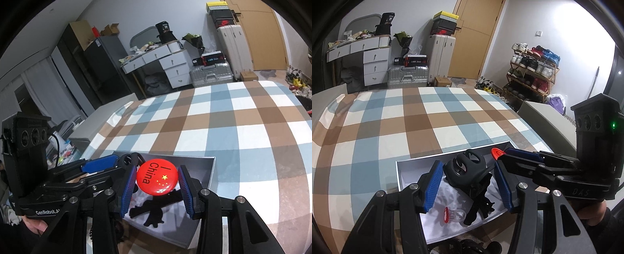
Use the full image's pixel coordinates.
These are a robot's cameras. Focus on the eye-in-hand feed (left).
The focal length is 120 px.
By what amount is the point at [211, 54] deeper than the point at [254, 175]? Measure in metres. Digits only.
=> 0.888
The point at [123, 109] farther than the point at [128, 123] by? Measure in metres. Digits only.
=> 0.106
How much more remote from the camera is the point at [229, 75] than the point at [245, 176]? Measure in metres. Digits only.
=> 0.915
Taking depth into account, what's the distance between the round red badge at [156, 177] and the point at [245, 176]? Measure in metres. Digits only.
=> 0.131
